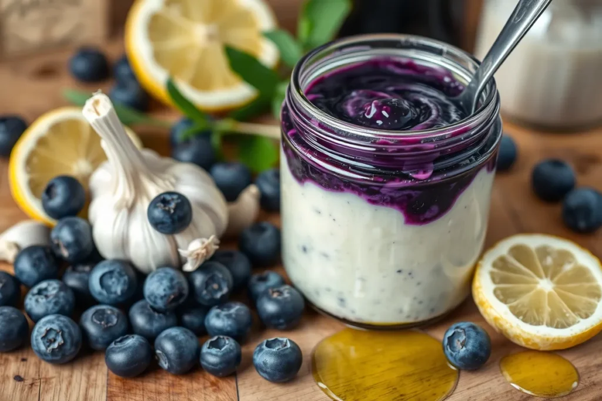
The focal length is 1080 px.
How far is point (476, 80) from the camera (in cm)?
34.3
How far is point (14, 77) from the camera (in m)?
0.477
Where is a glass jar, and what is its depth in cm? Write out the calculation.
Location: (384, 193)
Edge pixels: (379, 325), (394, 34)
Apparent span = √((394 − 379)² + (325 − 34)²) = 291 px
Real span ≈ 9.1 cm
Distance from the camera = focal length × real span / apparent span = 1080 × 9.1 / 291 = 33.8 cm
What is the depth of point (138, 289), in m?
0.364
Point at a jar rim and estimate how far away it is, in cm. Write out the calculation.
Location: (399, 39)
Edge pixels: (291, 77), (495, 84)
Apparent span = √((495 − 291)² + (84 − 77)²) = 204 px
Real span ≈ 6.6 cm
Distance from the camera = focal length × real span / apparent span = 1080 × 6.6 / 204 = 34.9 cm
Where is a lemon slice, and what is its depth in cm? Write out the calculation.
Location: (54, 156)
Edge pixels: (13, 196), (88, 124)
Apparent span = √((88 − 13)² + (196 − 124)²) = 104 px
Real span ≈ 3.8 cm
Distance from the camera = focal length × real span / apparent span = 1080 × 3.8 / 104 = 39.5 cm
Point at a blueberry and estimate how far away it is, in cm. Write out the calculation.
Location: (56, 339)
Edge pixels: (31, 334), (80, 343)
Apparent span = √((80 − 31)² + (343 − 334)²) = 50 px
Real span ≈ 1.6 cm
Distance from the camera = focal length × real span / apparent span = 1080 × 1.6 / 50 = 34.6 cm
